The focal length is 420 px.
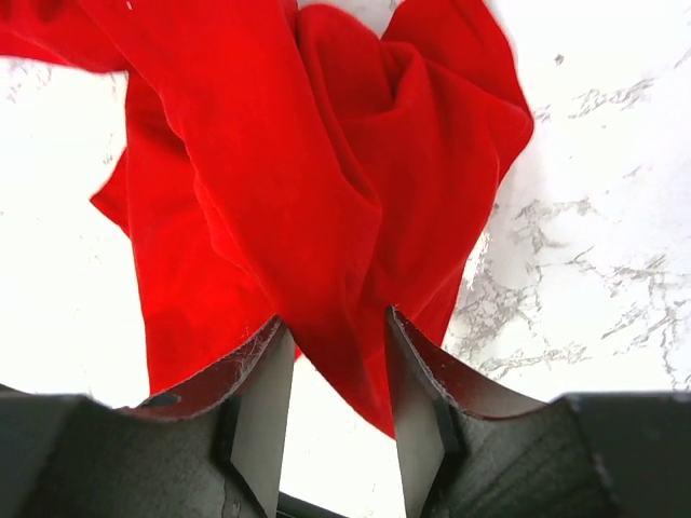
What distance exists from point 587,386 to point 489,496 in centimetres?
23.0

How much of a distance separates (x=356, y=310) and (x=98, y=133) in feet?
0.743

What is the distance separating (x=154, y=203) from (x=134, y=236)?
0.026 meters

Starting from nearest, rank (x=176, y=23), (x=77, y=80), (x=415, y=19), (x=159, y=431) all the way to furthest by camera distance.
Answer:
(x=159, y=431) < (x=176, y=23) < (x=415, y=19) < (x=77, y=80)

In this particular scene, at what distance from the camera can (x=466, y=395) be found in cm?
7.6

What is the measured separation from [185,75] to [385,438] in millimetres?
236

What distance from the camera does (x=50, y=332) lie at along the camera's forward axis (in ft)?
1.040

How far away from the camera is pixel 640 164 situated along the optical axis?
0.215 meters

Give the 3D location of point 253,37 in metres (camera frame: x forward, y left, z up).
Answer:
(0.152, 0.033, 0.081)

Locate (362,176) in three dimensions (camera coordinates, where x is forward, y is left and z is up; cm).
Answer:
(16.2, -0.7, 3.2)

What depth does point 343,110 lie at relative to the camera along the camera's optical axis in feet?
0.608

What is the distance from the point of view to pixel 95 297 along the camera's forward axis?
302 millimetres

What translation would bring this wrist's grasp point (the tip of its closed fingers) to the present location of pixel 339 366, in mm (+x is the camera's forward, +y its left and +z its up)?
(1, 0, -17)

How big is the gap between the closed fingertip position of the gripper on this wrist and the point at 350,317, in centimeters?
0.5

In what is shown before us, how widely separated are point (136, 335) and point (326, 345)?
21.1 cm

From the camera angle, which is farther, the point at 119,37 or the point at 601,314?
the point at 601,314

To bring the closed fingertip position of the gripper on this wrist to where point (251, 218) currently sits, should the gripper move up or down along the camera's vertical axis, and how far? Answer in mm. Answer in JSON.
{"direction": "up", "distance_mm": 35}

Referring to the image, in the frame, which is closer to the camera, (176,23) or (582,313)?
(176,23)

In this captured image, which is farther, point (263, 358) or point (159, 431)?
point (263, 358)

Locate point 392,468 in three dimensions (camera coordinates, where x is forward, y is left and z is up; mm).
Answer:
(278, -32, -138)

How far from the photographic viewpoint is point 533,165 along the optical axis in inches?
8.90

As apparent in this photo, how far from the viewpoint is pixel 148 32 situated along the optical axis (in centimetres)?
16.5

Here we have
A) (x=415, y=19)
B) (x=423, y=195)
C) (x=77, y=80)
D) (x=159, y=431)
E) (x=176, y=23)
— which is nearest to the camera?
(x=159, y=431)

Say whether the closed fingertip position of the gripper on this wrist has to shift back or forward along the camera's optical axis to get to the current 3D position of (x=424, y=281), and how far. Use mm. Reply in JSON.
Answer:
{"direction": "forward", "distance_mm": 35}

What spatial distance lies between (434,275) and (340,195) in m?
0.063

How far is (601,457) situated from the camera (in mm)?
31

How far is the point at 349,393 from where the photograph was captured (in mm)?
155
